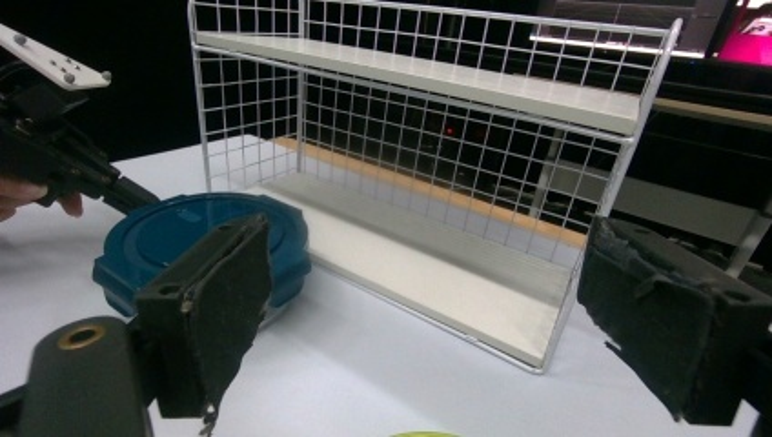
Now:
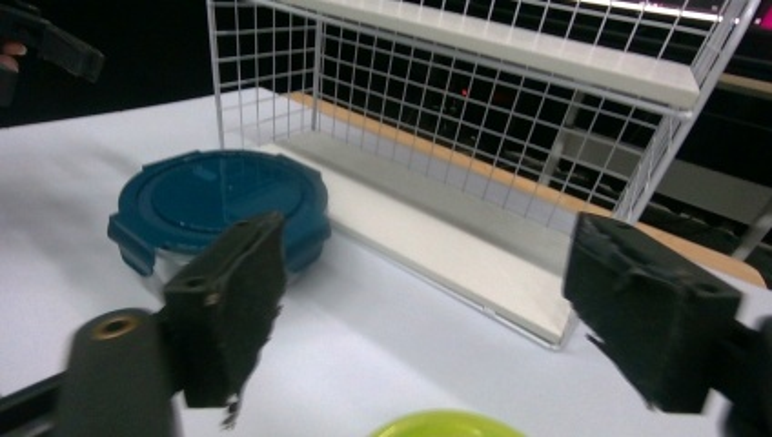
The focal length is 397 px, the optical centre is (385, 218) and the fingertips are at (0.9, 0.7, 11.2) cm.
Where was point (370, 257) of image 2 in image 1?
[352, 290]
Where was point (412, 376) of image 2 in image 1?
[393, 403]
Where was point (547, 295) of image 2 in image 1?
[528, 320]
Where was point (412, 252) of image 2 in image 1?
[393, 283]
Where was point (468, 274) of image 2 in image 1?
[449, 302]
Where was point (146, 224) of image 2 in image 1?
[131, 266]
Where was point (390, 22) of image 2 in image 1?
[366, 70]
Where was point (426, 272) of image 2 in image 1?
[408, 302]
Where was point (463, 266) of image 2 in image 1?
[444, 295]
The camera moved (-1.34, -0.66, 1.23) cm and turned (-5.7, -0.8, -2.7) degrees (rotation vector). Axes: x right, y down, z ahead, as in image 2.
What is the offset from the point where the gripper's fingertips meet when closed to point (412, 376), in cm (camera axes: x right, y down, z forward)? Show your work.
In image 1: (393, 403)
Lens distortion: small
Corrected for the turn = (393, 403) rotated by (5.7, 0.8, 2.7) degrees = (391, 357)
Shift in x = 391 - 412 = -21 px
Pixels from centre = 391 - 385 = 6 px
Depth = (focal length * move right - pixels from centre * move ahead) / shift = (397 * (-1.34) - 6 * 1.23) / (-21) = (-531.98 - 7.38) / (-21) = -539.36 / (-21) = 25.7 cm
Right of the camera = (x - centre x) * depth / focal length = (412 - 385) * 25.7 / 397 = 1.7 cm
Down from the camera = (y - centre y) * depth / focal length = (376 - 218) * 25.7 / 397 = 10.2 cm
From the fingertips = (right, down, depth) - fingertips = (1.7, 10.2, 25.7) - (0.9, 0.7, 11.2) = (0.8, 9.5, 14.5) cm
If I closed now, would that point be between the fingertips? no
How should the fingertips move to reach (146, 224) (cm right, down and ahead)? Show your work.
In image 1: (131, 266)
Lens distortion: small
Corrected for the turn = (131, 266) rotated by (5.7, 0.8, 2.7) degrees = (139, 214)
Shift in y = 214 - 224 = -10 px
Pixels from centre = 214 - 218 = -4 px
Depth = (focal length * move down - pixels from centre * move ahead) / shift = (397 * (-0.66) - (-4) * 1.23) / (-10) = (-262.02 - (-4.92)) / (-10) = -257.1 / (-10) = 25.7 cm
Right of the camera = (x - centre x) * depth / focal length = (146 - 385) * 25.7 / 397 = -15.5 cm
Down from the camera = (y - centre y) * depth / focal length = (224 - 218) * 25.7 / 397 = 0.4 cm
From the fingertips = (right, down, depth) - fingertips = (-15.5, 0.4, 25.7) - (0.9, 0.7, 11.2) = (-16.4, -0.3, 14.5) cm
If I closed now, would that point be between the fingertips? no
